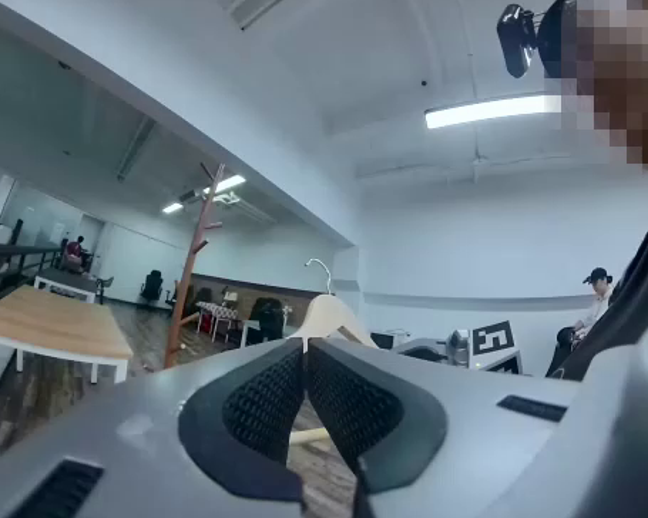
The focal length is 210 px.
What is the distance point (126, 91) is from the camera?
73.5cm

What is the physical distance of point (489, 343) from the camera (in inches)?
9.98

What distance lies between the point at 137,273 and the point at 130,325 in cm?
214.7

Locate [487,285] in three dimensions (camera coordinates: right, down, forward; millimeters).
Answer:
(2041, 365, 2403)

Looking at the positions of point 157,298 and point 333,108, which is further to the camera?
point 157,298

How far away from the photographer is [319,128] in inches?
92.02

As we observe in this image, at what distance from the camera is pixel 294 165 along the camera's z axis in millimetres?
1998

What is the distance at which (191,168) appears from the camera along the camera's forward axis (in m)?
3.52

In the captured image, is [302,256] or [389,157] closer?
[389,157]

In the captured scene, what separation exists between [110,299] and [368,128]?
6674 mm

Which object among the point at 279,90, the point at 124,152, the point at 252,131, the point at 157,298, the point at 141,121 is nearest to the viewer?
the point at 252,131

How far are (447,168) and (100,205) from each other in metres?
7.14

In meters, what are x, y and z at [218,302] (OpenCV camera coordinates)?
(-2.461, 1.074, 4.712)

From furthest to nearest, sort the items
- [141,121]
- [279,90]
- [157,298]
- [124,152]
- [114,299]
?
[157,298]
[114,299]
[124,152]
[141,121]
[279,90]

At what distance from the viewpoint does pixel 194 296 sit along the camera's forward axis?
5086 mm

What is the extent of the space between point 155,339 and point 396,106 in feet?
16.21

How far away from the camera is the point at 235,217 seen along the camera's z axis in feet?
16.43

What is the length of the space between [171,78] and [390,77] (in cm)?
205.1

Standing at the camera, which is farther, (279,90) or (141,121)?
(141,121)

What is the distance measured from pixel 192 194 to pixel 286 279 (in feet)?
8.22

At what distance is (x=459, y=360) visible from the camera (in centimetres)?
27.4

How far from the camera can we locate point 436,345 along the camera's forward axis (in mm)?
315

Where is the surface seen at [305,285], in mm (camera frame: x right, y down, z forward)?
(-321, 469, 3785)
